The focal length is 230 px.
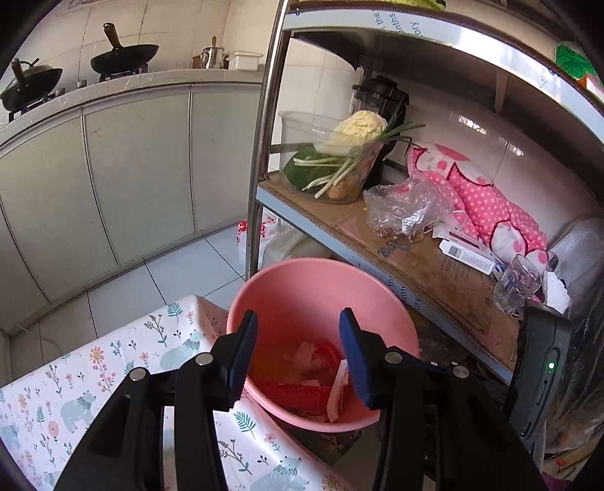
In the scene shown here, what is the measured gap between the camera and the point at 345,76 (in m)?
0.605

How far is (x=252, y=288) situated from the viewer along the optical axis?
0.267 m

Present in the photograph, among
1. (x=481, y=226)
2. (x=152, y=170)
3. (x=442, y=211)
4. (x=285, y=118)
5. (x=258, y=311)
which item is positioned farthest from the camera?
(x=152, y=170)

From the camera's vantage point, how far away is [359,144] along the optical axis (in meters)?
0.361

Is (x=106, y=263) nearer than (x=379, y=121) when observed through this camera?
No

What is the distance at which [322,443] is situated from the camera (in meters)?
0.316

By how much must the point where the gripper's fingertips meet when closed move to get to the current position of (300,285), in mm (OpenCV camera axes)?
(0, 6, 202)

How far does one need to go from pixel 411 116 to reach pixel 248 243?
1.959 feet

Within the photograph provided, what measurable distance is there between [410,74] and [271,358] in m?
0.789

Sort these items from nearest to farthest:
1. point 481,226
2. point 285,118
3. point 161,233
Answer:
1. point 285,118
2. point 481,226
3. point 161,233

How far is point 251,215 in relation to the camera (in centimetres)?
56.0

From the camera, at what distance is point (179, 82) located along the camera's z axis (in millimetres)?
533

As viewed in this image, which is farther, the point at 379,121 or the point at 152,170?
the point at 152,170

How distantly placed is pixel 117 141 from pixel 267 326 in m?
0.744

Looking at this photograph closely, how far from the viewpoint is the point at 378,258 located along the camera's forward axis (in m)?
0.361

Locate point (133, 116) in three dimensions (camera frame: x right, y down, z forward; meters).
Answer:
(-0.536, -0.453, 0.499)

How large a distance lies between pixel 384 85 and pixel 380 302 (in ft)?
1.658

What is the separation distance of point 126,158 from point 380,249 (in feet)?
2.662

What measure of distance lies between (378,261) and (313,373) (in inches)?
8.73

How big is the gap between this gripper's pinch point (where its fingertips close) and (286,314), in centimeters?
23.3

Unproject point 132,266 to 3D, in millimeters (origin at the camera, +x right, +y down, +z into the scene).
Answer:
(-730, 39, 821)

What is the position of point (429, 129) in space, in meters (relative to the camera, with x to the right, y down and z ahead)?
(0.362, -0.360, 0.511)

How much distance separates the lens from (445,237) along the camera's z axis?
38.7 centimetres

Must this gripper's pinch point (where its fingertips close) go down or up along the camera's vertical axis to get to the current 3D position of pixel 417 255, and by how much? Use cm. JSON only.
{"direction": "up", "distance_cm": 3.8}

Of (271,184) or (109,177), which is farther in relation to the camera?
(109,177)

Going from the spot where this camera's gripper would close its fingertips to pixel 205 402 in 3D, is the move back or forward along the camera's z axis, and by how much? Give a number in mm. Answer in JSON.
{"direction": "back", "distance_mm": 73}

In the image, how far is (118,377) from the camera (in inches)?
6.67
